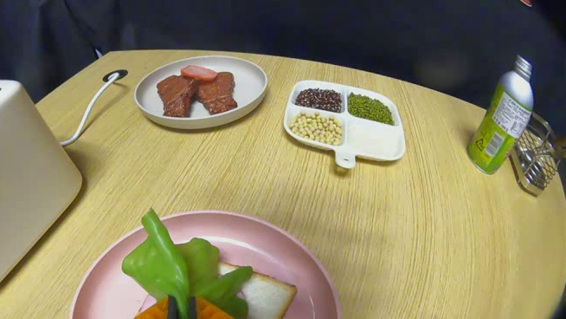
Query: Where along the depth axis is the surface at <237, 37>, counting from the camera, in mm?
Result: Roughly 657 millimeters from the viewpoint.
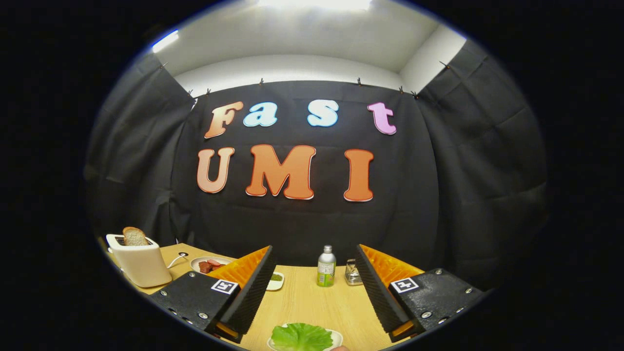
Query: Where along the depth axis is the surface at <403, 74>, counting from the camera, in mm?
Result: Roughly 1167 millimeters from the viewpoint.
